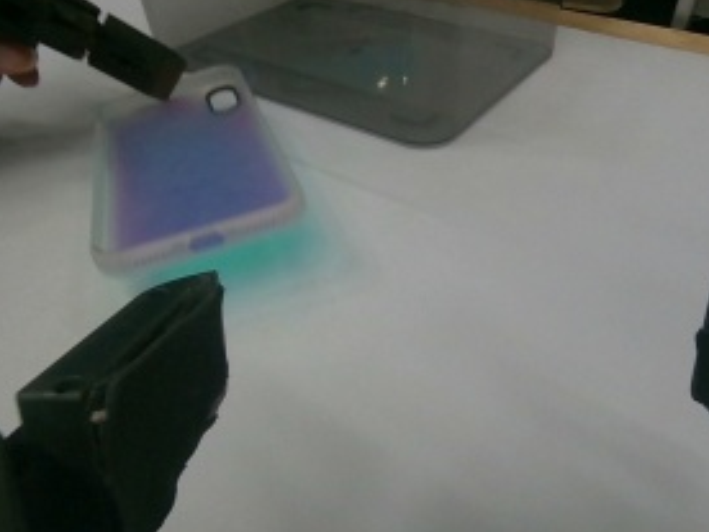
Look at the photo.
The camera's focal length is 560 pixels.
### quick q: the spot at (558,407) farther from cam than the spot at (666,253)? Format: JSON
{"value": false}

### Not the pixel distance, the real one: how far is the spot at (558,407) from the case near (193,170), in centimetres? Format: JSON
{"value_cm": 17}

### Find the depth of the case near (193,170). Report lengths in centimetres. Format: JSON
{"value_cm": 24}

### Given the spot at (707,88) and the spot at (515,222), return the one closer to the camera. Format: JSON
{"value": "spot at (515,222)"}

### i need the depth for the spot at (155,512)
Report lengths in centimetres. Format: JSON
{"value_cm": 7}

### Work out how far the spot at (232,353) is from the camera's viewpoint. Report lengths in centimetres. Format: JSON
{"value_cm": 20}

